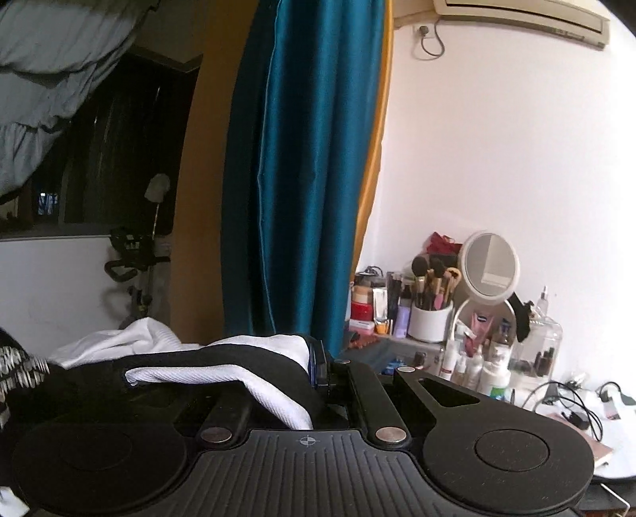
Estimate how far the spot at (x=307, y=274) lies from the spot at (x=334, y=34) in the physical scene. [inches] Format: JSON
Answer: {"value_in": 14.6}
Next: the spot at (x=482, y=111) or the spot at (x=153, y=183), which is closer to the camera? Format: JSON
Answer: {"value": "spot at (x=482, y=111)"}
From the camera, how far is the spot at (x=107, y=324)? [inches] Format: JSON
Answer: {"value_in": 59.9}
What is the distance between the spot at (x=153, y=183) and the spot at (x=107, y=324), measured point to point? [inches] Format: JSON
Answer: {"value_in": 36.3}
